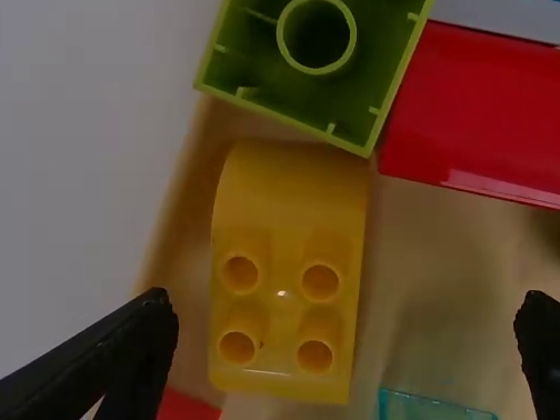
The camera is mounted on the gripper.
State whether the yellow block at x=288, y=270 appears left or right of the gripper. left
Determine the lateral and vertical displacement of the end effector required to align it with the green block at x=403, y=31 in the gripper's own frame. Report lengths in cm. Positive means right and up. [1.0, 6.0]
